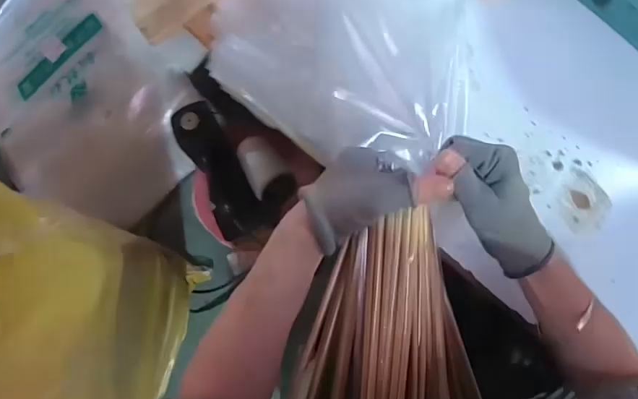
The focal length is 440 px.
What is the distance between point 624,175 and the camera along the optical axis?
44.4 centimetres

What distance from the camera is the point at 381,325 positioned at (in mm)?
333

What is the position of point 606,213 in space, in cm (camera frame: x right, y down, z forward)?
(32.9, 2.5, 43.5)

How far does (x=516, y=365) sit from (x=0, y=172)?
1091mm

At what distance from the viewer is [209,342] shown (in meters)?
0.32

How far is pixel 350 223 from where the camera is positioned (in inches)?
12.47

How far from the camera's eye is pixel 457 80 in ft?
1.33

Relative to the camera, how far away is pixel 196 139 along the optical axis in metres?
0.66

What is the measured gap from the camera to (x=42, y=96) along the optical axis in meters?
0.82

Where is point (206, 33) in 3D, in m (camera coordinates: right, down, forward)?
(-0.132, -0.184, 0.468)

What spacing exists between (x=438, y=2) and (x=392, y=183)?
235mm

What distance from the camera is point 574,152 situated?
44.7cm

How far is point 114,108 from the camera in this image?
0.83 m

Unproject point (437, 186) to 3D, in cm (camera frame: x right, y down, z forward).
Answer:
(8.5, -0.8, 31.1)
